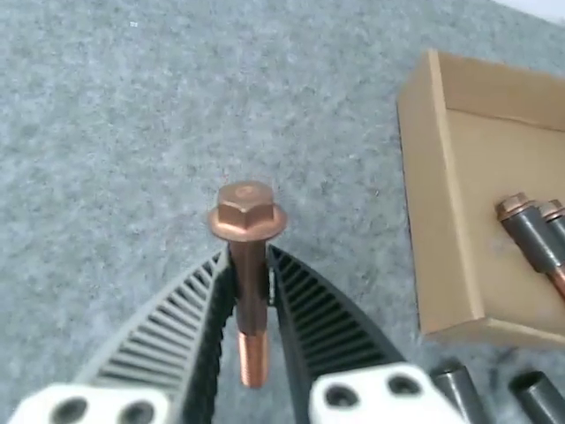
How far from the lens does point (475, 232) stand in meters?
0.254

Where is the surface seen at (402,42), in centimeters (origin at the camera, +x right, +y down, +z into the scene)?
(9.5, -13.6, 31.7)

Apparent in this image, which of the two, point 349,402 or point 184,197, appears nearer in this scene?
point 349,402

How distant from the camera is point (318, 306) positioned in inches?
4.08

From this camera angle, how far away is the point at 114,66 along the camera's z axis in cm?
25.7

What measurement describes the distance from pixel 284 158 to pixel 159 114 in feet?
0.266

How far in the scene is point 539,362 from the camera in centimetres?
21.8

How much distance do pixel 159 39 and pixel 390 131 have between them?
0.561ft

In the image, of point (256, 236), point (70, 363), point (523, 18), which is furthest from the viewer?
point (523, 18)

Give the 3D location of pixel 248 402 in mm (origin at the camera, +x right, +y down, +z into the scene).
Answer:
(-15, 84, 179)

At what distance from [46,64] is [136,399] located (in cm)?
24.5

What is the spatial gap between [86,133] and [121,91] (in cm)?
3.8

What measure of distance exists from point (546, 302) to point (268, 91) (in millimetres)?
219

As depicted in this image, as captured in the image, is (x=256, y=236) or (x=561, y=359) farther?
(x=561, y=359)

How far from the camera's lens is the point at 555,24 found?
0.370m

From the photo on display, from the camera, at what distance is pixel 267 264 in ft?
0.407

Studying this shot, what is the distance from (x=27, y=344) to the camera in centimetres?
17.2

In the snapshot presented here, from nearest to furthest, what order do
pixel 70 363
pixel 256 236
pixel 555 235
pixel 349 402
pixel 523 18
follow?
1. pixel 349 402
2. pixel 256 236
3. pixel 70 363
4. pixel 555 235
5. pixel 523 18

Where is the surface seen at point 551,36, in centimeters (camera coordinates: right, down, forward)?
(24.5, -16.2, 36.1)

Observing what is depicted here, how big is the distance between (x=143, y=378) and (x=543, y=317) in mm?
240

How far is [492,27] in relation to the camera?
1.146 ft

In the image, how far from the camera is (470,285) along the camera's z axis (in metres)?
0.186

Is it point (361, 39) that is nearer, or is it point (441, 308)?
point (441, 308)
